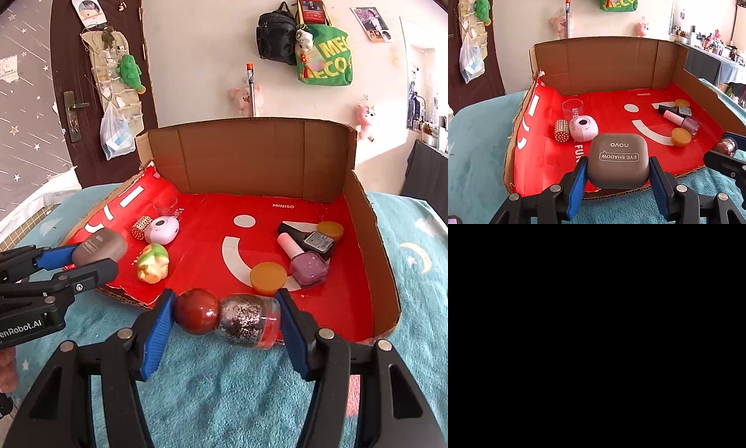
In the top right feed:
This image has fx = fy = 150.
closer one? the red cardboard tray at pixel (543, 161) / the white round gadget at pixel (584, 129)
red cardboard tray
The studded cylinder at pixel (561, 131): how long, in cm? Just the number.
3.8
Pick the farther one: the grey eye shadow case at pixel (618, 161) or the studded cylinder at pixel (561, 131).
studded cylinder
